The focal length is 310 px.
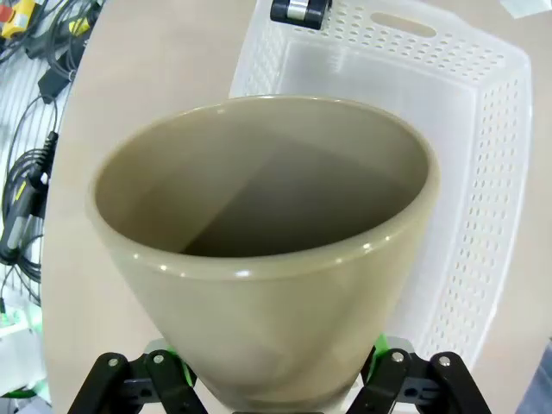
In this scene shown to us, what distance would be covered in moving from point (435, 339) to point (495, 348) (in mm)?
84

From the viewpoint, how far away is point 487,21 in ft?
0.76

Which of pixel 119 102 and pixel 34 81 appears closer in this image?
pixel 119 102

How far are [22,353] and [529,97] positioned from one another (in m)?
0.77

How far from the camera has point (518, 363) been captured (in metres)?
0.24

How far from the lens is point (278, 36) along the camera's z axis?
237mm

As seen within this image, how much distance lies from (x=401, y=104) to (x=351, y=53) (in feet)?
0.21

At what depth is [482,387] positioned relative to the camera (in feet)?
0.81

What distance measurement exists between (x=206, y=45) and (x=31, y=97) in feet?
1.49

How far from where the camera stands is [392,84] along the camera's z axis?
24.6 cm

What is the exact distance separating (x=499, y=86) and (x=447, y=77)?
0.05m

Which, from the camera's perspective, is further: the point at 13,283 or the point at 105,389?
the point at 13,283

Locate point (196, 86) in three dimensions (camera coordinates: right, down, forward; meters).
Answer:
(-0.074, -0.120, 0.263)

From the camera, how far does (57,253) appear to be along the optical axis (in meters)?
0.29

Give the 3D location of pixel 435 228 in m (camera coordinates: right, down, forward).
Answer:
(0.138, 0.010, 0.248)

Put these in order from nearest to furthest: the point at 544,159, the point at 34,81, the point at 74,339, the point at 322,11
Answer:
the point at 322,11 → the point at 544,159 → the point at 74,339 → the point at 34,81

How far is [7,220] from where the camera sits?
0.40 meters

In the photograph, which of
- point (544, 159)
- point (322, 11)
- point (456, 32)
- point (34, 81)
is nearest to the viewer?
point (322, 11)

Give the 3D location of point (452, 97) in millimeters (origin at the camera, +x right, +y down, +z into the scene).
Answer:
(161, -111, 241)

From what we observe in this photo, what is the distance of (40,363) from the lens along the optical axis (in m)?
0.43

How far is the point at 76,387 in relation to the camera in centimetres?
29.6

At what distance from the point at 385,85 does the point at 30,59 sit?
0.64m

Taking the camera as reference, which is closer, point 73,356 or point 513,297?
point 513,297
